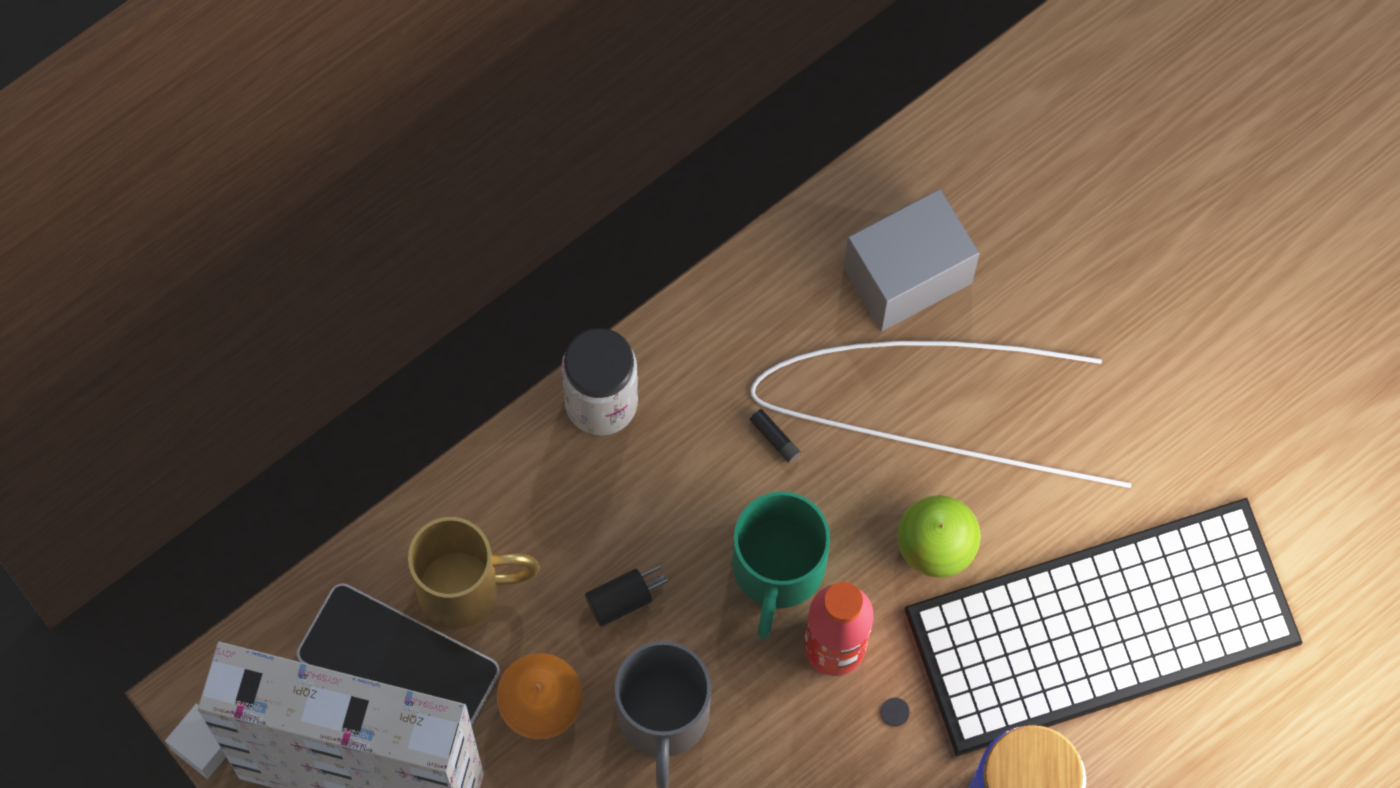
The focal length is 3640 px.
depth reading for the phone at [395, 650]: 9.8 feet
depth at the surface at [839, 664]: 9.7 feet
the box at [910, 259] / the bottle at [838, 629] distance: 1.1 feet
